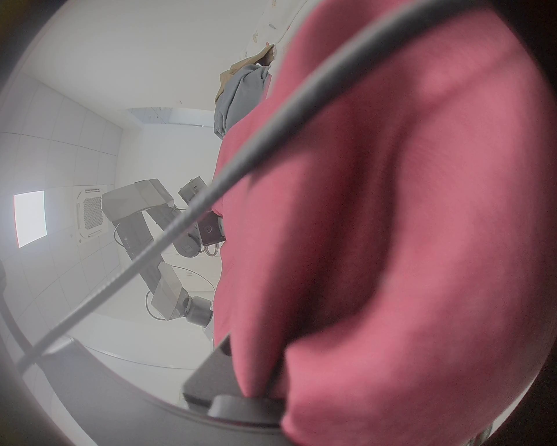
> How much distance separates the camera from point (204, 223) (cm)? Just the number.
19.8
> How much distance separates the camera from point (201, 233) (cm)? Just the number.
19.5
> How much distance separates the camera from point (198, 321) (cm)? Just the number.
35.8
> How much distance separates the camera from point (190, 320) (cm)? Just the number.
35.5
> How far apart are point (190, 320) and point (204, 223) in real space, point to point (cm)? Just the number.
35.5
